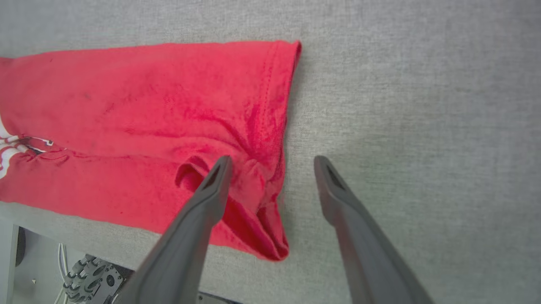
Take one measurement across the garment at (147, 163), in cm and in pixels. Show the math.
Real size: about 15.3 cm
Opposite edges: (146, 229), (150, 46)
Size in the image = sqrt((150 - 146)^2 + (229 - 46)^2) = 183 px
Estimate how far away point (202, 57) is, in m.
0.139
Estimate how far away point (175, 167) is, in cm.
15.5
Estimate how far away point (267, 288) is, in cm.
14.8
